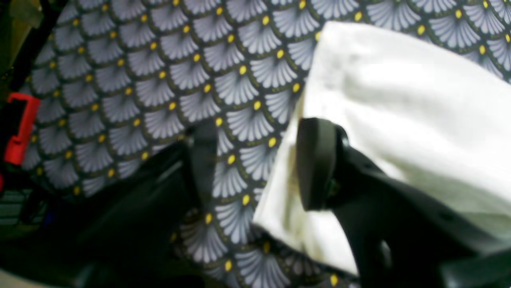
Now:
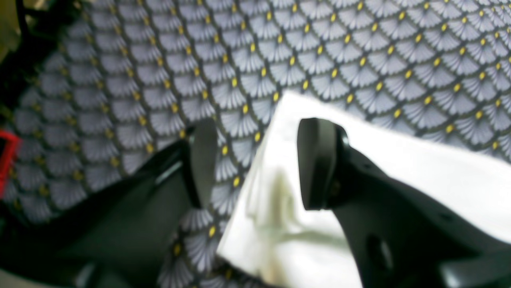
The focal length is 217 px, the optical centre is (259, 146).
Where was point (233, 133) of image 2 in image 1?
[266, 84]
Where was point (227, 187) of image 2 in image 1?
[261, 147]
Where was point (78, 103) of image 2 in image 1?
[92, 58]
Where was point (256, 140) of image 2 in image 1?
[295, 90]
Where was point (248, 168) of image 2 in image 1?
[287, 125]
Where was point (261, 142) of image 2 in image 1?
[301, 93]
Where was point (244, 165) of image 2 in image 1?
[281, 120]
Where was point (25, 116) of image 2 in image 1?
[42, 75]
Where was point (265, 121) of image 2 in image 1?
[305, 65]
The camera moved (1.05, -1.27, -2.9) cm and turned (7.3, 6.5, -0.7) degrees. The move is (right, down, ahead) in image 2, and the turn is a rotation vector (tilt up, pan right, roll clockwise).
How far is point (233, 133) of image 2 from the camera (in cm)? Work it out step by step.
Match in image 1: (266, 84)
Lens distortion: small
With the camera's turn undone = (266, 84) rotated by (-7.3, -6.5, 0.7) degrees = (242, 113)
Shift in y = 113 - 133 = -20 px
Pixels from centre = 113 - 146 = -33 px
Depth = (focal length * move down - pixels from centre * move ahead) / shift = (217 * (-1.27) - (-33) * (-2.9)) / (-20) = (-275.59 - 95.7) / (-20) = -371.29 / (-20) = 18.6 cm
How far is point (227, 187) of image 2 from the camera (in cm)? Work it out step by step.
Match in image 1: (261, 147)
Lens distortion: small
With the camera's turn undone = (261, 147) rotated by (-7.3, -6.5, 0.7) degrees = (236, 175)
Shift in y = 175 - 187 = -12 px
Pixels from centre = 175 - 146 = 29 px
Depth = (focal length * move down - pixels from centre * move ahead) / shift = (217 * (-1.27) - 29 * (-2.9)) / (-12) = (-275.59 - (-84.1)) / (-12) = -191.49 / (-12) = 16.0 cm
